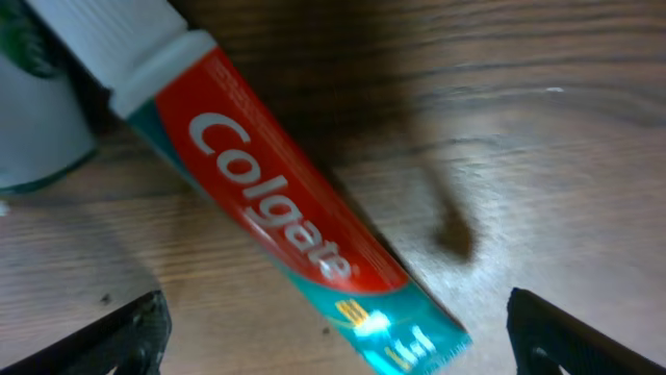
What is the Euclidean distance from the gripper fingertips to the toothpaste tube at pixel (185, 100), in inches? Answer: 2.6 in
